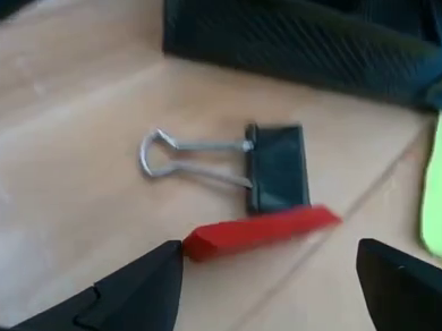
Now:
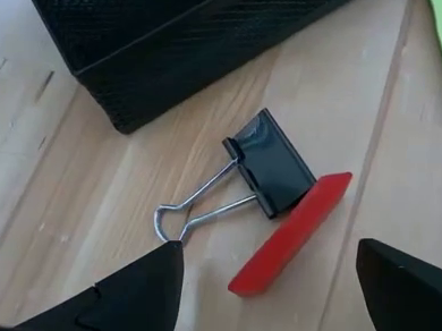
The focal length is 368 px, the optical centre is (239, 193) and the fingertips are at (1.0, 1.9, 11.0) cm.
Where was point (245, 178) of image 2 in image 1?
[248, 166]
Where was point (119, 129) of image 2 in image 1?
[165, 42]
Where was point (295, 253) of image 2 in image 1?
[251, 249]
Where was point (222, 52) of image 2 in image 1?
[291, 57]
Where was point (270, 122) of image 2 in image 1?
[297, 140]
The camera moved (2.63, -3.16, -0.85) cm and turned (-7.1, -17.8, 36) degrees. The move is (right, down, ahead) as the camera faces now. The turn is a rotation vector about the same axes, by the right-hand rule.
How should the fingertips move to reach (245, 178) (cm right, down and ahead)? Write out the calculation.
Match in image 1: (248, 166)
Lens distortion: small
Without the rotation = (248, 166) rotated by (7.1, 17.8, -36) degrees = (327, 83)
Parallax in y = 83 - 178 = -95 px
Pixels from centre = 83 - 193 = -110 px
Depth = (focal length * move down - pixels from centre * move ahead) / parallax = (368 * (-3.16) - (-110) * (-0.85)) / (-95) = (-1162.88 - 93.5) / (-95) = -1256.38 / (-95) = 13.2 cm
Right of the camera = (x - centre x) * depth / focal length = (245 - 239) * 13.2 / 368 = 0.2 cm
Down from the camera = (y - centre y) * depth / focal length = (178 - 193) * 13.2 / 368 = -0.5 cm
From the fingertips = (right, down, depth) - fingertips = (0.2, -0.5, 13.2) - (1.0, 1.9, 11.0) = (-0.8, -2.4, 2.2) cm
Between the fingers? no
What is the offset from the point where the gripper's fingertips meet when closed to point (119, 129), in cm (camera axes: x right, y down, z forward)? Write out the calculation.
Match in image 1: (165, 42)
Lens distortion: small
Without the rotation = (165, 42) rotated by (7.1, 17.8, -36) degrees = (184, 37)
Parallax in y = 37 - 129 = -92 px
Pixels from centre = 37 - 193 = -156 px
Depth = (focal length * move down - pixels from centre * move ahead) / parallax = (368 * (-3.16) - (-156) * (-0.85)) / (-92) = (-1162.88 - 132.6) / (-92) = -1295.48 / (-92) = 14.1 cm
Right of the camera = (x - centre x) * depth / focal length = (119 - 239) * 14.1 / 368 = -4.6 cm
Down from the camera = (y - centre y) * depth / focal length = (129 - 193) * 14.1 / 368 = -2.5 cm
From the fingertips = (right, down, depth) - fingertips = (-4.6, -2.5, 14.1) - (1.0, 1.9, 11.0) = (-5.6, -4.4, 3.1) cm
Between the fingers? no
